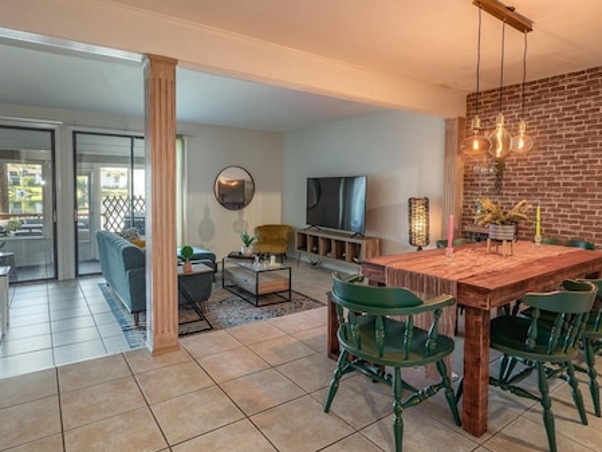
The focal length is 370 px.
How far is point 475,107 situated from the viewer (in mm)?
4841

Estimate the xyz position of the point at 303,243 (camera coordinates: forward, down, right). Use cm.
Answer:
(706, 32, 4)

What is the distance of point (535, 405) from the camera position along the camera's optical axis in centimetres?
237

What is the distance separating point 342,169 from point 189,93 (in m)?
2.95

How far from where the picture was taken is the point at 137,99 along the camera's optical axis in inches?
190

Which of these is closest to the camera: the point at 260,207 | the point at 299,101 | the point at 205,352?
the point at 205,352

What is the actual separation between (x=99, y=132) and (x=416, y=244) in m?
5.10

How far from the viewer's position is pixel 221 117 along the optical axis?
240 inches

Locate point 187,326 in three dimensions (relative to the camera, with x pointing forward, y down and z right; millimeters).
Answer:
(3737, 1002, -1149)

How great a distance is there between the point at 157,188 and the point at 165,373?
4.47ft

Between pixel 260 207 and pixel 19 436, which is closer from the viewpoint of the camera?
pixel 19 436

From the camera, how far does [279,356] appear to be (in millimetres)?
2998

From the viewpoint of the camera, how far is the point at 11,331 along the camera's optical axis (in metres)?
3.48

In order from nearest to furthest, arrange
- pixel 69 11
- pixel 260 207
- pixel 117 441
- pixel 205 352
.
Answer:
pixel 117 441 < pixel 69 11 < pixel 205 352 < pixel 260 207

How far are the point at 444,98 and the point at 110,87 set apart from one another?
4116mm

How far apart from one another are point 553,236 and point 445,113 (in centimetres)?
193

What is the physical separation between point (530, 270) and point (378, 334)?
48.0 inches

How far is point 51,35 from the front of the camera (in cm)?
233

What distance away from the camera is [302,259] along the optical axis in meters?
7.21

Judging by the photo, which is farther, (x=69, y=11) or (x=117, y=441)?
(x=69, y=11)

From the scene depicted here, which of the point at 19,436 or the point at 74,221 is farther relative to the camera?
the point at 74,221

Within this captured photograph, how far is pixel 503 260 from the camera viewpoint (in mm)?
2738

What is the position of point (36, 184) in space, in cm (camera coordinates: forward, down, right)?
(549, -64, -400)
